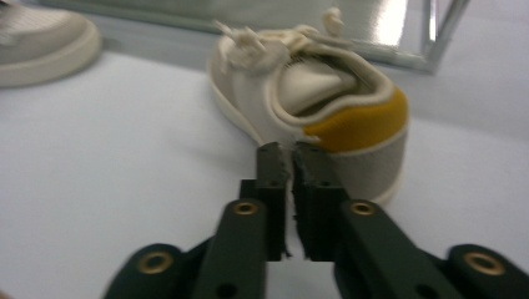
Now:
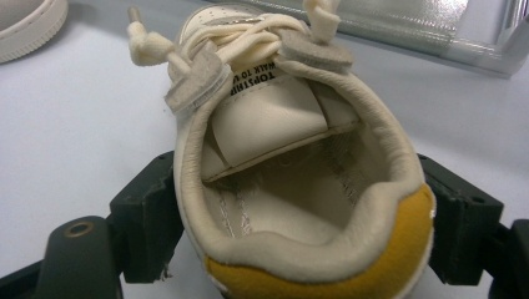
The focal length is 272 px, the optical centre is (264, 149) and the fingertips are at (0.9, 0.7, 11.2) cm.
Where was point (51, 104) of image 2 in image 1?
[101, 108]
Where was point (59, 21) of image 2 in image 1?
[94, 49]
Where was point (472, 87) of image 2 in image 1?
[413, 81]
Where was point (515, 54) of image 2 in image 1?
[435, 59]
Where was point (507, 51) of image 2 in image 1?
[430, 58]
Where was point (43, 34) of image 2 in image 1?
[83, 57]
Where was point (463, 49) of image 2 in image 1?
[403, 58]
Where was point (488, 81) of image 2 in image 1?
[422, 77]
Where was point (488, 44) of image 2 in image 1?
[418, 54]
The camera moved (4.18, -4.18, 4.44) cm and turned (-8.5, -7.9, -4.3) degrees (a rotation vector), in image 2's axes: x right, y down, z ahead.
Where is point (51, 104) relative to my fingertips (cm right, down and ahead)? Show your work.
Match in image 1: (101, 108)
Lens distortion: small
Corrected for the turn = (101, 108) rotated by (8.5, 7.9, 4.3) degrees = (148, 59)
Disparity in x = 148 - 51 = 97 px
Pixels from centre = 148 - 264 = -116 px
Depth = (focal length * move right - pixels from centre * move ahead) / disparity = (272 * 4.18 - (-116) * 4.44) / 97 = (1136.96 - (-515.04)) / 97 = 1652 / 97 = 17.0 cm
Right of the camera = (x - centre x) * depth / focal length = (51 - 264) * 17.0 / 272 = -13.3 cm
Down from the camera = (y - centre y) * depth / focal length = (104 - 149) * 17.0 / 272 = -2.8 cm
Offset = (right, down, depth) - fingertips = (-13.3, -2.8, 17.0) - (0.9, 0.7, 11.2) = (-14.2, -3.5, 5.8) cm
Between the fingers? no
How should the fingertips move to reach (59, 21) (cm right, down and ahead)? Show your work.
Match in image 1: (94, 49)
Lens distortion: small
Corrected for the turn = (94, 49) rotated by (8.5, 7.9, 4.3) degrees = (142, -2)
Disparity in x = 142 - 59 = 83 px
Pixels from centre = 142 - 264 = -122 px
Depth = (focal length * move right - pixels from centre * move ahead) / disparity = (272 * 4.18 - (-122) * 4.44) / 83 = (1136.96 - (-541.68)) / 83 = 1678.64 / 83 = 20.2 cm
Right of the camera: about -15.4 cm
Down from the camera: about -9.6 cm
Offset = (right, down, depth) - fingertips = (-15.4, -9.6, 20.2) - (0.9, 0.7, 11.2) = (-16.3, -10.3, 9.0) cm
Between the fingers? no
